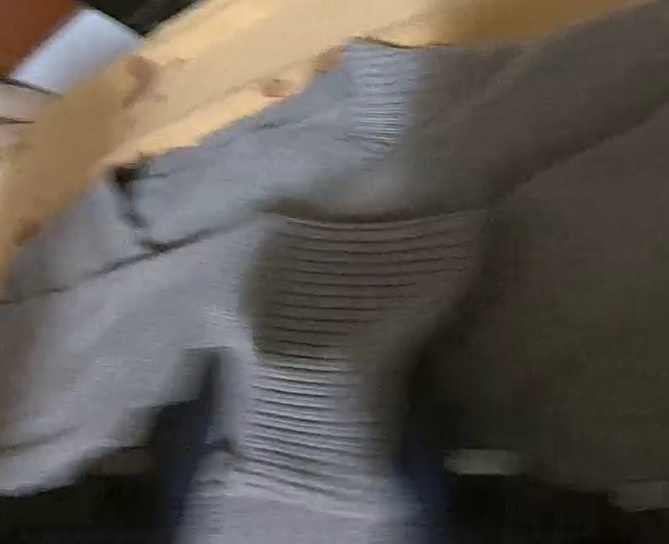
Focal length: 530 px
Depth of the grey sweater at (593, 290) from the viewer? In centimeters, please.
10.7 cm.
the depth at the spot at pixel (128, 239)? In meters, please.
0.226 m.
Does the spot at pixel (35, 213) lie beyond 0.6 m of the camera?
No.
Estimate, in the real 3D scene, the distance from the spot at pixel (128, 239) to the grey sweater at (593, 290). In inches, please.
7.5 in.
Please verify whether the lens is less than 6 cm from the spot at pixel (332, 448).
No.
